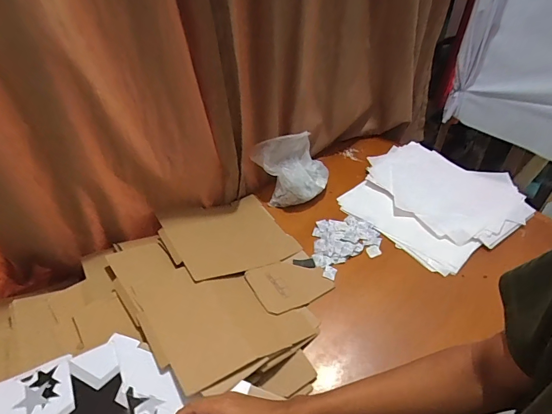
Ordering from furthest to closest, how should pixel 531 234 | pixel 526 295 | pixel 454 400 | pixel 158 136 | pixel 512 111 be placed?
pixel 512 111 → pixel 531 234 → pixel 158 136 → pixel 454 400 → pixel 526 295

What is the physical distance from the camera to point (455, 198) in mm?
1014

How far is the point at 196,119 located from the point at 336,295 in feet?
1.726

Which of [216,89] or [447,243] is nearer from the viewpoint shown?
[216,89]

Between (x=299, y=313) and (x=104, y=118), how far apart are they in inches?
22.35

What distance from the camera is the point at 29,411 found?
0.571 metres

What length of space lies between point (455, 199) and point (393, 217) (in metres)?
0.185

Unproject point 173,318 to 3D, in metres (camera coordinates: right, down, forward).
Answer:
(-0.199, 0.216, 0.688)

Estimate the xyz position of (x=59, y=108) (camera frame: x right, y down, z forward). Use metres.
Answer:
(-0.373, -0.170, 0.611)

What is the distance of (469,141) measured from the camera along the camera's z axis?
6.994 ft

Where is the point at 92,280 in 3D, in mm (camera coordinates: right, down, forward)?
(-399, 159, 772)

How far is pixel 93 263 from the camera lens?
80.2 cm

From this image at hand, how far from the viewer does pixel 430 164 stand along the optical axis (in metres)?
1.128

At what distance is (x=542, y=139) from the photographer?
3.891 feet

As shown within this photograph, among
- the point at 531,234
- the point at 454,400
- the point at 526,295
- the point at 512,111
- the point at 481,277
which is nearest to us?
the point at 526,295

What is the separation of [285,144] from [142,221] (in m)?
0.448

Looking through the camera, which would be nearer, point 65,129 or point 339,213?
point 65,129

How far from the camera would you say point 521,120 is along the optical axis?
123.2 centimetres

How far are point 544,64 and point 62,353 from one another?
1.526 meters

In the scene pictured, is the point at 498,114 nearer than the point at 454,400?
No

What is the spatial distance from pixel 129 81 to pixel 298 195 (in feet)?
1.775

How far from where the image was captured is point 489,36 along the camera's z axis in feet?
4.040

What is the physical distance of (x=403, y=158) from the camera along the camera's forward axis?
1.161 metres
